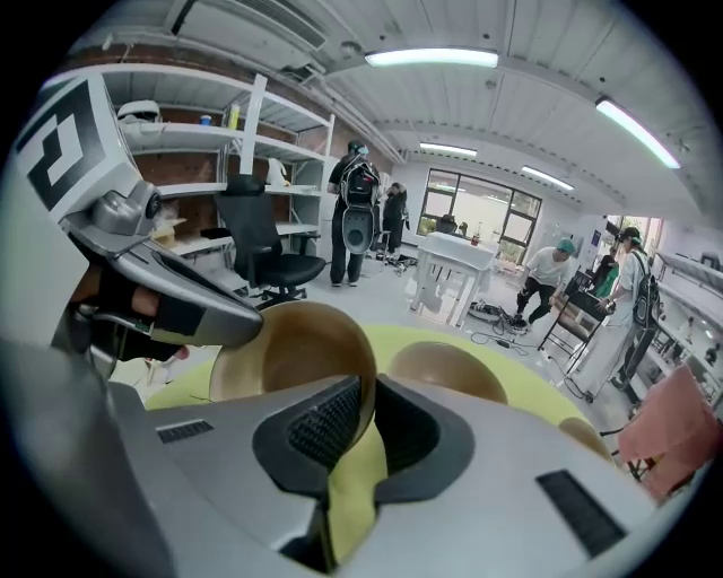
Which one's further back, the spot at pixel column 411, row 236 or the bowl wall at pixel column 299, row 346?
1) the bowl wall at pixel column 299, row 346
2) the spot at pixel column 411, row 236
2)
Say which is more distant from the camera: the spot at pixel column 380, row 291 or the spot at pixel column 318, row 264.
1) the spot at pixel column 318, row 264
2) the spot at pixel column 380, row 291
2)
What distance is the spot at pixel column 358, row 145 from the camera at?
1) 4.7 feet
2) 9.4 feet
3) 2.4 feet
1)
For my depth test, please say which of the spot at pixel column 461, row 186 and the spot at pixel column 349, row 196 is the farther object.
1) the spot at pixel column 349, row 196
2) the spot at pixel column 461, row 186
2)
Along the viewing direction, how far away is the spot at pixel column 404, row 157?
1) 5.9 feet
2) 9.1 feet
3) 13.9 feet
3)
